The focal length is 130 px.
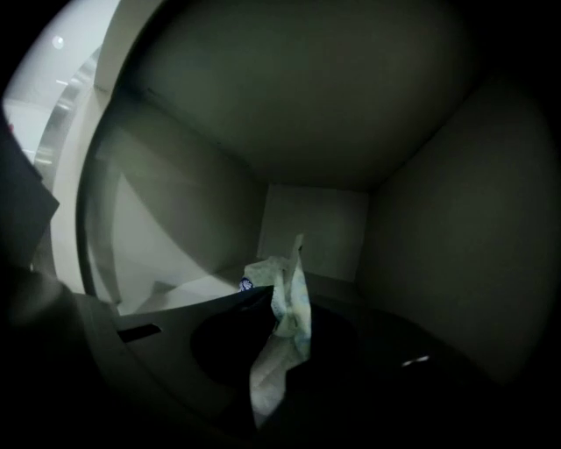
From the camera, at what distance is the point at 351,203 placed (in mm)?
251

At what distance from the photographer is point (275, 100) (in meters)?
0.083

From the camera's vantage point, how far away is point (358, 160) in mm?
141

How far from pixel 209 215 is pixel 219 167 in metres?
0.082

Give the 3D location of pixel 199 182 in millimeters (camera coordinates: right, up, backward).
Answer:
(-116, 59, -171)

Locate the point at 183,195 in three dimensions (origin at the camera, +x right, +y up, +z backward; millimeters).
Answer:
(-128, 38, -153)

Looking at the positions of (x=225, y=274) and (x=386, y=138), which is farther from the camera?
(x=225, y=274)

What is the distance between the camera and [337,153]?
0.466ft

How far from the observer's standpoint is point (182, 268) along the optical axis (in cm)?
17.0

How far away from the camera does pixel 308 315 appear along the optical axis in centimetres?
7.6

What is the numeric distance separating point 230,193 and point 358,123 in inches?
8.70

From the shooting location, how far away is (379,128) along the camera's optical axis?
8.2 cm

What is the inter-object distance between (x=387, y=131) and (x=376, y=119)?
0.063 feet

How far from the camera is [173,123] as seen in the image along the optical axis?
11.0 centimetres

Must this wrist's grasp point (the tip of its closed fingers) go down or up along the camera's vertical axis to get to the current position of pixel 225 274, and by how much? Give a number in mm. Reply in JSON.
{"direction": "down", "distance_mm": 49}

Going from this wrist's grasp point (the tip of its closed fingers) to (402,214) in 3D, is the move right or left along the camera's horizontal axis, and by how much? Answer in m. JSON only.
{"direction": "right", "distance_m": 0.146}

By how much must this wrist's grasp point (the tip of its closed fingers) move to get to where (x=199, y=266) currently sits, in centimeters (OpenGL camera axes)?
(-12.9, -2.0, -9.4)

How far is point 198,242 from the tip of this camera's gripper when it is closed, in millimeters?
151

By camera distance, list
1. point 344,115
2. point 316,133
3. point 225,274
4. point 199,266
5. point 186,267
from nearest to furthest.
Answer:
point 344,115 < point 316,133 < point 186,267 < point 199,266 < point 225,274

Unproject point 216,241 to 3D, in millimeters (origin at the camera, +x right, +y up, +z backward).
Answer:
(-115, -33, -230)

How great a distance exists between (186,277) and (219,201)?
138 millimetres

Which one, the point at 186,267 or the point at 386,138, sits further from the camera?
the point at 186,267

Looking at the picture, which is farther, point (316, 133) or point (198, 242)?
point (198, 242)

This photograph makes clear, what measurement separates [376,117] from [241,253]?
324mm

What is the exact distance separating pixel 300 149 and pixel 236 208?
0.169 metres

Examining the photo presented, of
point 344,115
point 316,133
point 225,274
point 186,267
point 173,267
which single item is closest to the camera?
point 344,115

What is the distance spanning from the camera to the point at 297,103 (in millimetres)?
83
